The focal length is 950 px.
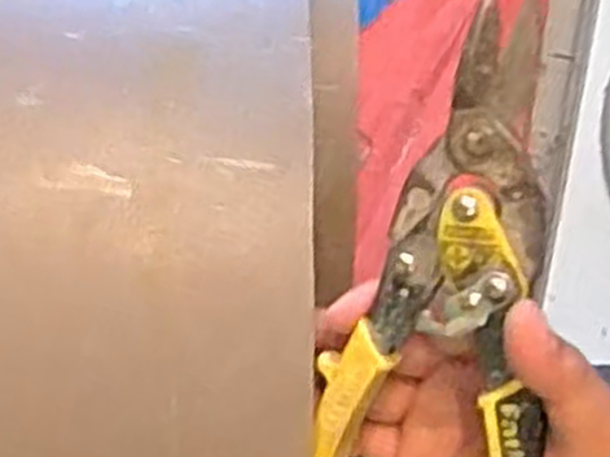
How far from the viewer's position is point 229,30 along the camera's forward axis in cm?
43.8

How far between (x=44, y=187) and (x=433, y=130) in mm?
873

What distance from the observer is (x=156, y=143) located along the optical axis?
40.6 cm

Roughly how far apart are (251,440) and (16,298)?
0.112 m

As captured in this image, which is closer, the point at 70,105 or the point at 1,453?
the point at 1,453

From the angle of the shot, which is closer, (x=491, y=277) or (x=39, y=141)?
(x=491, y=277)

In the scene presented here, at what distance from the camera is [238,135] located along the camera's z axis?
41.4cm

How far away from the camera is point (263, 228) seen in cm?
39.9

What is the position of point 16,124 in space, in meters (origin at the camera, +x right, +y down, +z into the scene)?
(-0.127, -0.045, 0.402)

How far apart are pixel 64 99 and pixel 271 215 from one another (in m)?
0.107

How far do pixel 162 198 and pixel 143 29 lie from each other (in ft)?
0.302

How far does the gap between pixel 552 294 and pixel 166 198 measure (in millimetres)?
789

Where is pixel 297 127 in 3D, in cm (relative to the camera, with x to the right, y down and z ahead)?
(-0.4, -4.5, 41.8)

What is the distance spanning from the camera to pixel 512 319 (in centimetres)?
34.2

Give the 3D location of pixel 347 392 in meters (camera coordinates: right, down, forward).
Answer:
(0.015, 0.064, 0.383)

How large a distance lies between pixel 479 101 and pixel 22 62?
20.4 cm

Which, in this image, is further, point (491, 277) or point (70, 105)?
point (70, 105)

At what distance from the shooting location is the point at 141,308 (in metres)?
0.386

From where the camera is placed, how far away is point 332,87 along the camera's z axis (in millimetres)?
464

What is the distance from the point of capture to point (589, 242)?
3.642 ft

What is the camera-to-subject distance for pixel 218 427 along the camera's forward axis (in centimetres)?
38.2
